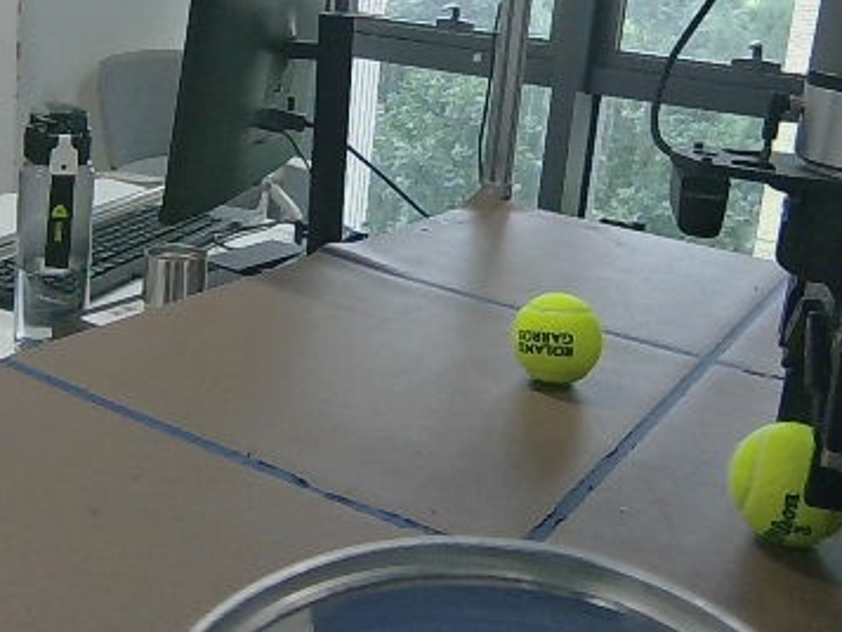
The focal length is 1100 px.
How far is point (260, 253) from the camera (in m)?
1.349
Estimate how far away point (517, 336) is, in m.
0.815
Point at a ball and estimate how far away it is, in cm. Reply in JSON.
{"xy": [560, 333], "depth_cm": 80.0}
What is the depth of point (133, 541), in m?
0.560
